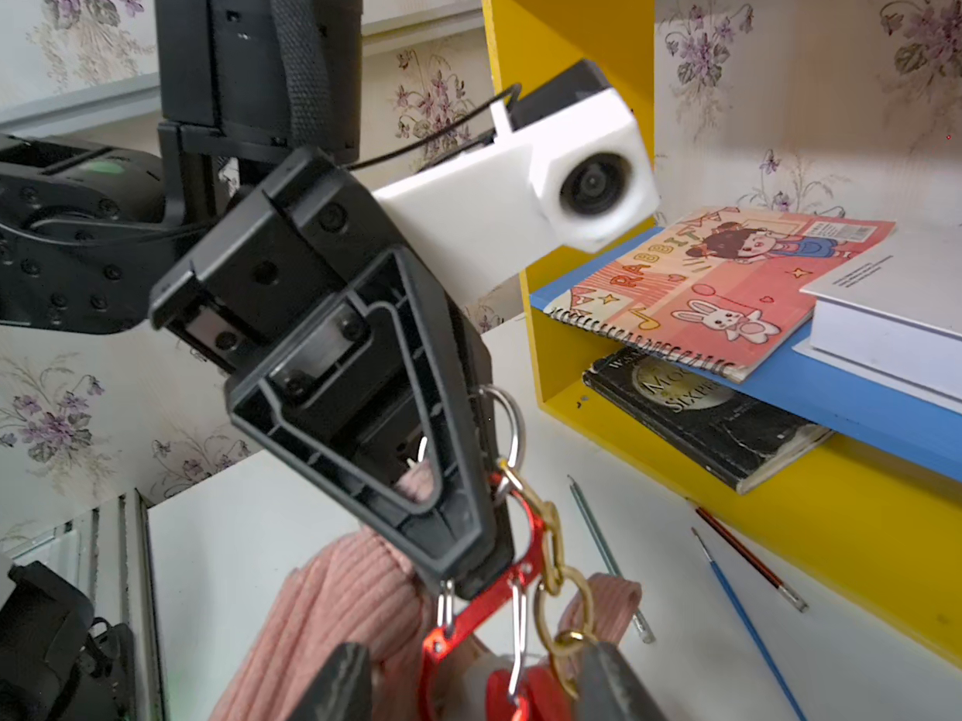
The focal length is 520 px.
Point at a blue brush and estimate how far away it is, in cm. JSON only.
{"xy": [694, 527], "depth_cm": 44.6}
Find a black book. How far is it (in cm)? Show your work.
Location: (740, 437)
Edge pixels: (582, 376), (790, 463)
Apparent span = √((790 − 582)² + (463 − 376)²) = 225 px
True span ≈ 21.7 cm
Distance = focal length × true span ÷ apparent span = 520 × 21.7 ÷ 225 = 50.2 cm
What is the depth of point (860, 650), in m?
0.346
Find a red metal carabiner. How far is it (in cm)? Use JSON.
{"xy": [441, 640], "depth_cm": 10.5}
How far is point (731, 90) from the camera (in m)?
0.603
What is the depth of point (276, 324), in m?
0.147
